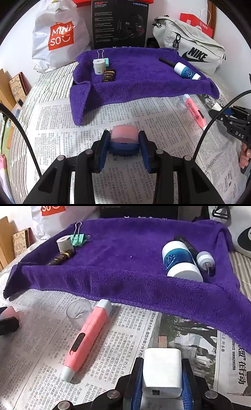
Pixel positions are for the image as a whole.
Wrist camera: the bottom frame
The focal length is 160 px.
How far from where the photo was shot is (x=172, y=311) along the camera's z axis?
153 millimetres

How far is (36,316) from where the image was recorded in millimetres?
190

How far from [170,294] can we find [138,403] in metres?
0.10

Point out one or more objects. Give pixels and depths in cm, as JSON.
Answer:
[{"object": "white plastic charger block", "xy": [162, 372], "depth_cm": 9.5}]

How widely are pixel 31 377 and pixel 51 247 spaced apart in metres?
0.26

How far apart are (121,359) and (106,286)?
0.08 metres

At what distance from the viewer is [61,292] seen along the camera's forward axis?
0.21m

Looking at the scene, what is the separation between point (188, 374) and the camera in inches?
3.42

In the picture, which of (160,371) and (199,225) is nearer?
(160,371)

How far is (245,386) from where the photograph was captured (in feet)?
0.30

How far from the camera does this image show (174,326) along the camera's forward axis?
5.77 inches

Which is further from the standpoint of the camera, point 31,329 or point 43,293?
point 43,293

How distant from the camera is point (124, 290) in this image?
163 millimetres

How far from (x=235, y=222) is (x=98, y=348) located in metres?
0.28

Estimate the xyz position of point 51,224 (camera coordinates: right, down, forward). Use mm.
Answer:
(-220, -232, 383)

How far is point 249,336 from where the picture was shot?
108 millimetres

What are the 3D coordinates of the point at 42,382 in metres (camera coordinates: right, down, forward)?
(-0.080, 0.063, 0.124)

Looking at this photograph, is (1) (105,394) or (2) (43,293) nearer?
(1) (105,394)
